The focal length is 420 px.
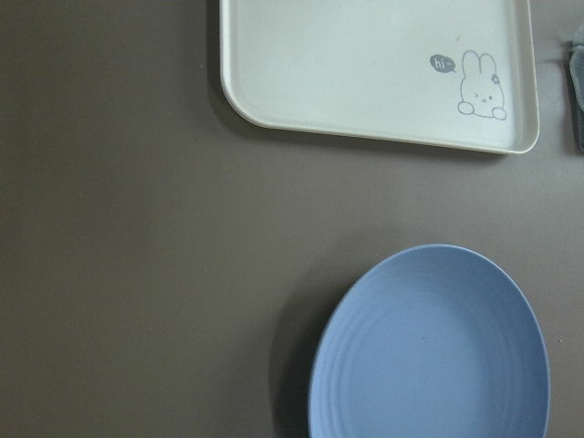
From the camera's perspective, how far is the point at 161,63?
28.5 centimetres

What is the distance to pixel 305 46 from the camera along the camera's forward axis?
0.327m

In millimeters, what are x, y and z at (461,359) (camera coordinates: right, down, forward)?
(140, 114, 352)

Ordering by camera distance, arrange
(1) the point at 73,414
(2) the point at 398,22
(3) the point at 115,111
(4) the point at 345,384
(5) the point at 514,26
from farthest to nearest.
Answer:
(5) the point at 514,26 → (2) the point at 398,22 → (4) the point at 345,384 → (3) the point at 115,111 → (1) the point at 73,414

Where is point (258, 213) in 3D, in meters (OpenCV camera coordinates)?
(-0.024, -0.005, 0.300)

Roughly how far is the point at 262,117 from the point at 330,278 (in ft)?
0.422

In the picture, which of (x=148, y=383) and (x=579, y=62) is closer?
(x=148, y=383)

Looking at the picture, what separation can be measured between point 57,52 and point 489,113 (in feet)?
1.166

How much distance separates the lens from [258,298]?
0.294 metres

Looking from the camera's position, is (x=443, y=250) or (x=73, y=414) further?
(x=443, y=250)

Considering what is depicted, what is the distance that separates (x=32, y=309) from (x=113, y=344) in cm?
4.9

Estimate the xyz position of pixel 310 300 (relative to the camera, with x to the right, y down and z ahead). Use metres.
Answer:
(0.013, 0.058, 0.309)

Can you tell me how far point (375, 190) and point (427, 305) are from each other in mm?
102

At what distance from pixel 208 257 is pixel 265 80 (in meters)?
0.135

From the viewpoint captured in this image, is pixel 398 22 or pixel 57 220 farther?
pixel 398 22

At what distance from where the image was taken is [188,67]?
29.1 centimetres

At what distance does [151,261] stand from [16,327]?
0.081 meters

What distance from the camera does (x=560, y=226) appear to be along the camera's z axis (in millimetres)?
421

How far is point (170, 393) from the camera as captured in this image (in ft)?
0.870

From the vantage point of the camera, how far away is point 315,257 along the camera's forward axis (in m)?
0.314

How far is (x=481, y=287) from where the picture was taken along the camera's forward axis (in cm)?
35.0

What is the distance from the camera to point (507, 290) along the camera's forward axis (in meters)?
0.349

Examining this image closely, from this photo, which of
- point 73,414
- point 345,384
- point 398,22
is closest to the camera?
point 73,414
